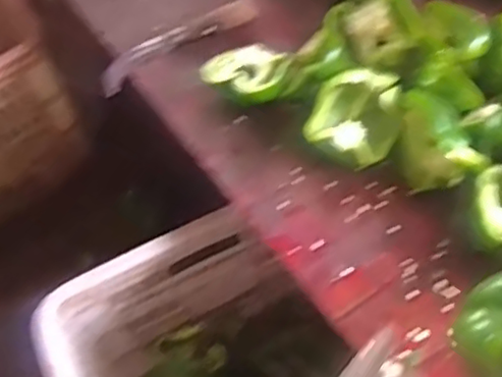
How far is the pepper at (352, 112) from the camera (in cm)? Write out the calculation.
Edges: (354, 68), (355, 168)
True span ≈ 9.7 cm
Span in the image = √((355 - 354)² + (168 - 68)²) = 100 px
Focal length ≈ 650 px
Depth = focal length × true span / span in the image = 650 × 9.7 / 100 = 63.0 cm
